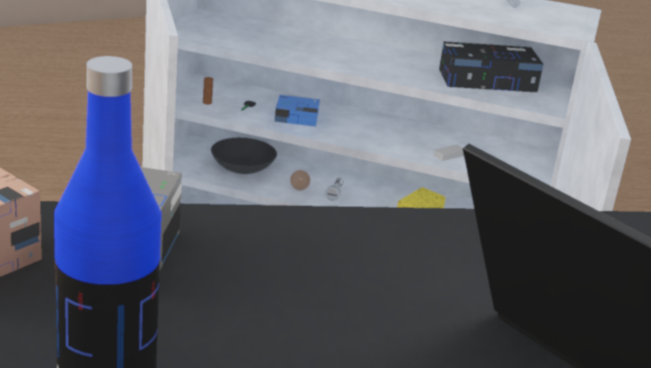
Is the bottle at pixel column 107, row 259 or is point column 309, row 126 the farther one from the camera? point column 309, row 126
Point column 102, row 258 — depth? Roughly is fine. 741 mm
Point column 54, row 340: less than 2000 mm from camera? yes
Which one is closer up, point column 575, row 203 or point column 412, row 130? point column 575, row 203
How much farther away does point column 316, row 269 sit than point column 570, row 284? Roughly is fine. 190 mm
